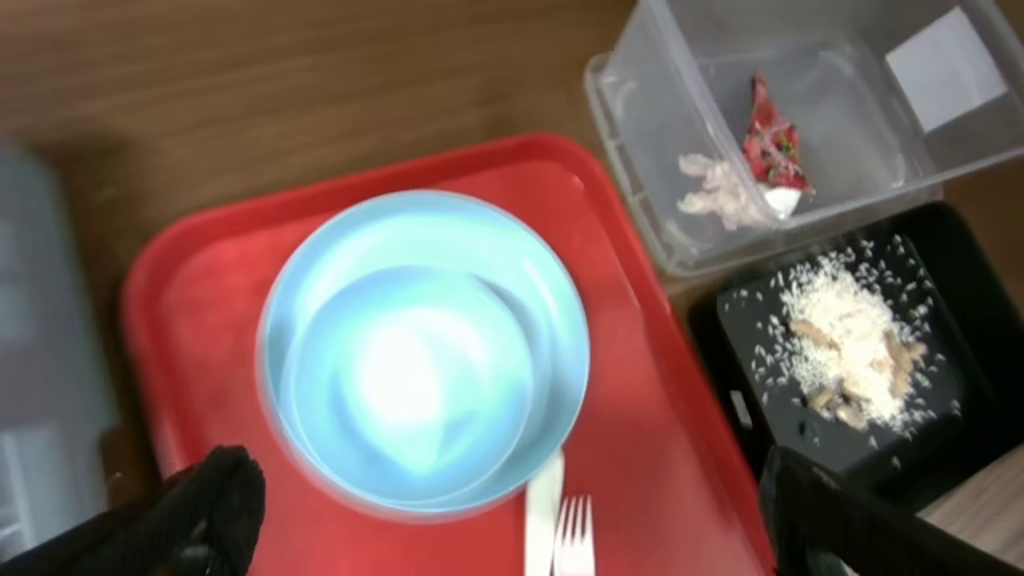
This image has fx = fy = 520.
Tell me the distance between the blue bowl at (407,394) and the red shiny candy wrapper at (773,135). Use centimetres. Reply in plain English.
As the crow flies, the blue bowl at (407,394) to the red shiny candy wrapper at (773,135) is 33.3 centimetres.

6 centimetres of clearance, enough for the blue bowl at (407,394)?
no

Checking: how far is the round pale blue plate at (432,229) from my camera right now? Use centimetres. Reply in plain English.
Looking through the camera, the round pale blue plate at (432,229) is about 32.4 centimetres away.

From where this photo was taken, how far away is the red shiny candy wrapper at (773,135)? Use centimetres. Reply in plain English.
From where the picture was taken, the red shiny candy wrapper at (773,135) is about 39.8 centimetres away.

